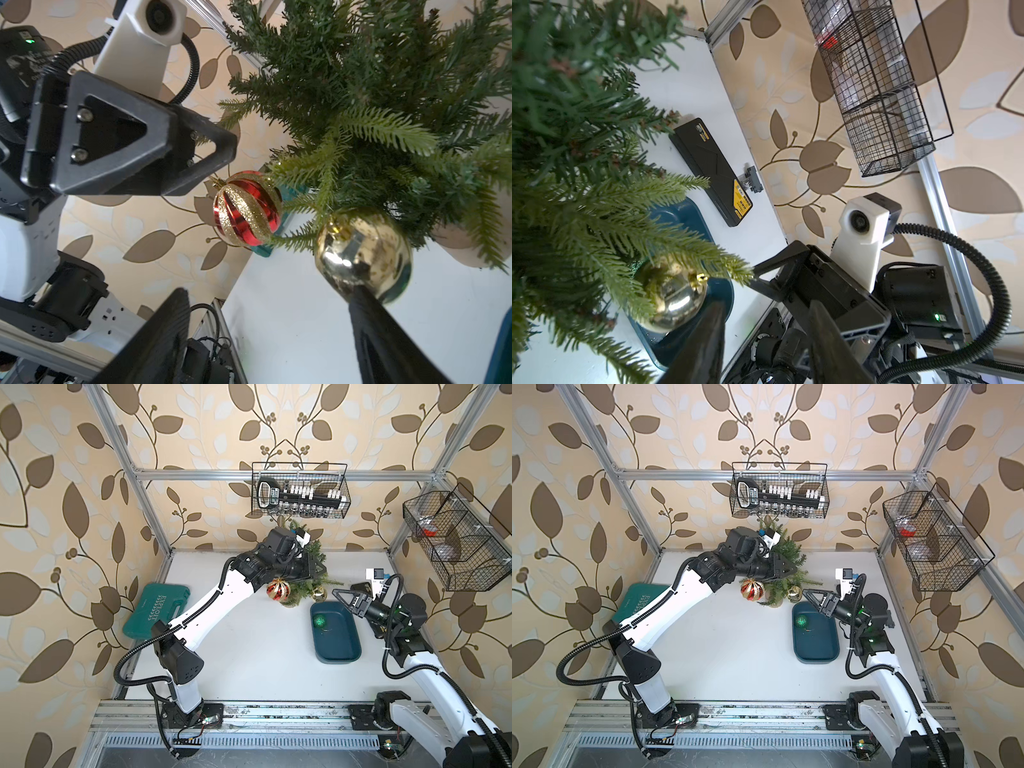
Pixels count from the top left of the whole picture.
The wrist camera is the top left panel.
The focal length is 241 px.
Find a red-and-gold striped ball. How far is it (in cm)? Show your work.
Location: (246, 208)
Edges: (214, 199), (281, 217)
Size in pixels = √((281 - 214)² + (217 - 199)²) = 69 px
Physical size ≈ 7.1 cm
Depth = focal length · physical size / size in pixels = 241 · 7.1 / 69 = 24.8 cm
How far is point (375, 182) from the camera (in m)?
0.204
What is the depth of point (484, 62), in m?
0.193
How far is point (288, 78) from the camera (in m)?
0.226
